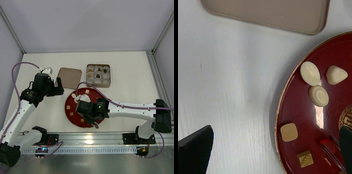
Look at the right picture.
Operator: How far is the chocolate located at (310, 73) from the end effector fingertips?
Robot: Roughly 18.1 cm.
